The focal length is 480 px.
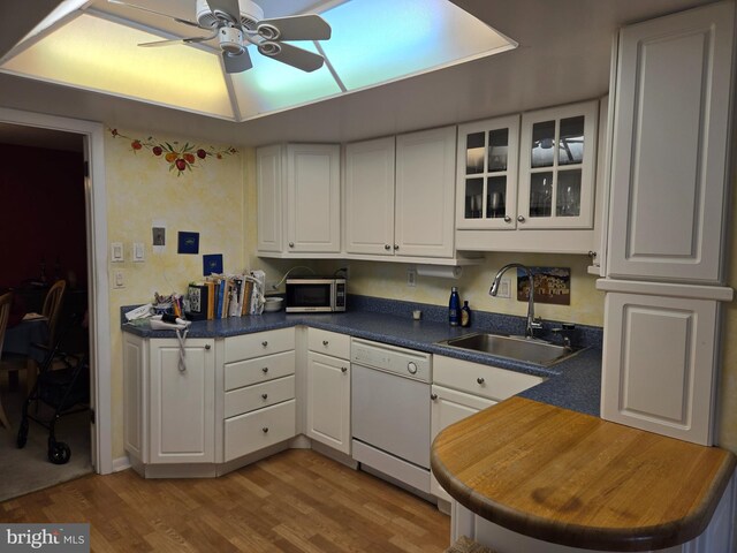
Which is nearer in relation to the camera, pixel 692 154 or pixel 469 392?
pixel 692 154

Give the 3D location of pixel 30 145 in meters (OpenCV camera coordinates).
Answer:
(-3.41, -1.32, 4.82)

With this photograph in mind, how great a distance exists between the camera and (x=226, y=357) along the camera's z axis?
2.83m

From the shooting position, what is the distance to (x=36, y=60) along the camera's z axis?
6.68ft

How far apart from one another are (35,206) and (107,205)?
2807 millimetres

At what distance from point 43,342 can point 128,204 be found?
63.4 inches

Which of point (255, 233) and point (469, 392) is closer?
point (469, 392)

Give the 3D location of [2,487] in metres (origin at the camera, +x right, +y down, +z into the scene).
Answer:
(-2.04, 1.18, 2.67)

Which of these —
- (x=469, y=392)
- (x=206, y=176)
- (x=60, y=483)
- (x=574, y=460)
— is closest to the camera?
(x=574, y=460)

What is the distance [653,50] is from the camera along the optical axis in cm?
139

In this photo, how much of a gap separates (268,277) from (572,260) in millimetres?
2178

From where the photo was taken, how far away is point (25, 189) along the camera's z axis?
4852 mm

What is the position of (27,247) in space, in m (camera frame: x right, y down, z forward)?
(-3.50, -0.30, 4.90)

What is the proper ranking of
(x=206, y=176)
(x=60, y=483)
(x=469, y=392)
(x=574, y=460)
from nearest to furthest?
(x=574, y=460) < (x=469, y=392) < (x=60, y=483) < (x=206, y=176)

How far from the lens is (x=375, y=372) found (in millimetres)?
2742

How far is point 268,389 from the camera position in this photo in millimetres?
3029

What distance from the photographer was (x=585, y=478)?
1.15 metres

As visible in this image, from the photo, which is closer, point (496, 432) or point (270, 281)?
point (496, 432)

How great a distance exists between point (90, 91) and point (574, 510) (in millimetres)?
2510

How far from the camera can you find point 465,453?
1258 millimetres

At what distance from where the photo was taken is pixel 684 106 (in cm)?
133

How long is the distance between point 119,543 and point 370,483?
1310 mm

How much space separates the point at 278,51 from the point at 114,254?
1.82 m
